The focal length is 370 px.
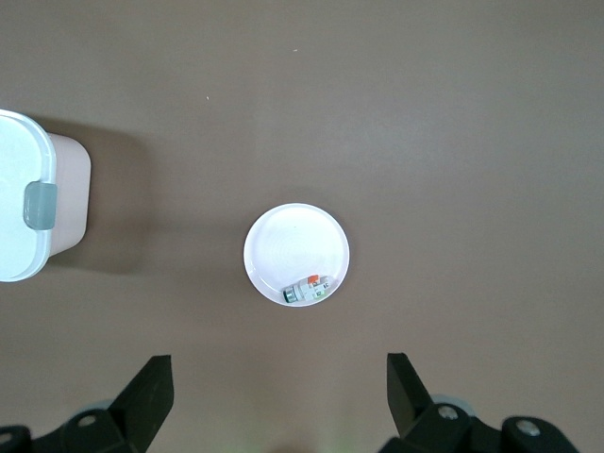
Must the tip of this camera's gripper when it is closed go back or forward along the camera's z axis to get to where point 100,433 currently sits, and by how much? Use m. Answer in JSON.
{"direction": "back", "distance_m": 0.066}

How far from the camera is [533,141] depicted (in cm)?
61.9

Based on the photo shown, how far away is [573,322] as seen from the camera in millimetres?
664

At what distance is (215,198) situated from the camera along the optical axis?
25.45 inches

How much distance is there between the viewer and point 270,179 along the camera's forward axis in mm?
640

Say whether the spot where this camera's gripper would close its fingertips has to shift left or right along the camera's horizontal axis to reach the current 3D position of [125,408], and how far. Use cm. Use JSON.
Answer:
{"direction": "left", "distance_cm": 4.5}

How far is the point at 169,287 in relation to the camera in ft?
2.20

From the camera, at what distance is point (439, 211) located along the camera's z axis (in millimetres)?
641

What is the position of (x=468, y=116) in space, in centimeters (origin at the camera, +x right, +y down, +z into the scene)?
(27.9, -18.9, 61.6)

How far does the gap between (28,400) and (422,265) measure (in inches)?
31.56

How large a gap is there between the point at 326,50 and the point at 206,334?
0.55 m

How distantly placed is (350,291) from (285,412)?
0.27 metres

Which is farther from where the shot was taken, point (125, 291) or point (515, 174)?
point (125, 291)

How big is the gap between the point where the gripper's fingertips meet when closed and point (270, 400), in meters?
0.60

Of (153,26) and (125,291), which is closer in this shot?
(153,26)

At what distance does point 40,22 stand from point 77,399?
27.15 inches

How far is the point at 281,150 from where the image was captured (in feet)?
2.07

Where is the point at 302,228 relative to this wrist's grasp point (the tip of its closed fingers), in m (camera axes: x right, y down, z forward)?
(0.008, -0.058, 0.483)

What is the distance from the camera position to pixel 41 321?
2.254 feet

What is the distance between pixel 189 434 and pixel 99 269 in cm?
36.7

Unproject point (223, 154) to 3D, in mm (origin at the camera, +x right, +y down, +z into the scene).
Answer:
(-140, -128, 635)

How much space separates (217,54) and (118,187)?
0.29 meters

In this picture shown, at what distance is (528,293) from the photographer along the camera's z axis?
65.8cm

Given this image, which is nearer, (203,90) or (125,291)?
(203,90)

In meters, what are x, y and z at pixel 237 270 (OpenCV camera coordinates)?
(-0.121, 0.077, 0.664)
